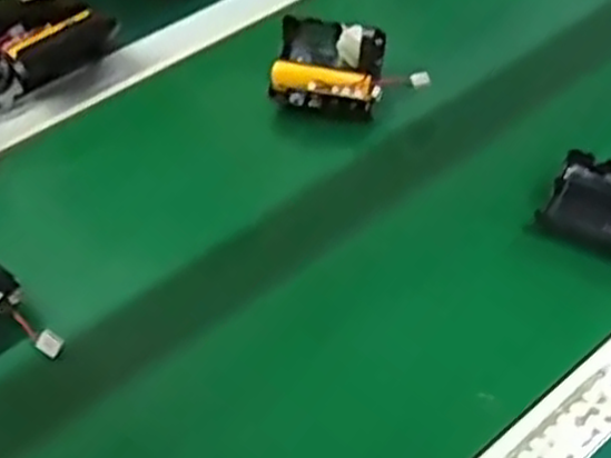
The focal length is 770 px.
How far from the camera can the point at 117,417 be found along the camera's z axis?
510 mm

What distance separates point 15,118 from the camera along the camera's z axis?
0.63m

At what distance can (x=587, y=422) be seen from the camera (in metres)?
0.40

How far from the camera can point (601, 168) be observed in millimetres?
505

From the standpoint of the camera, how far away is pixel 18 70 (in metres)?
0.63

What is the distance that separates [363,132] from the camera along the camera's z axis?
594 mm
